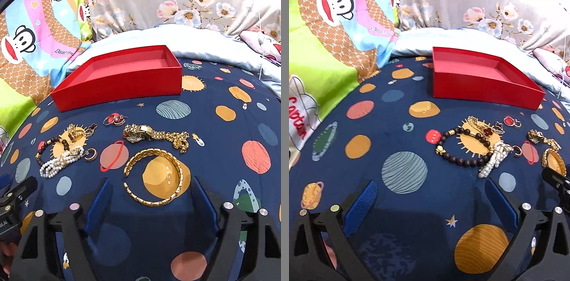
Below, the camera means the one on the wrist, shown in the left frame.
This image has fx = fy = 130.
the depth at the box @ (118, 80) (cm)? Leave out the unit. 19.1
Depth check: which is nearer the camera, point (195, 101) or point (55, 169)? point (55, 169)
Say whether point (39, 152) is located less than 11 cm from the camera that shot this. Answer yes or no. No.
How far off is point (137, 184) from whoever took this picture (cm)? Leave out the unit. 12.4
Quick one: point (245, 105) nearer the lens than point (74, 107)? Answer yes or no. Yes.
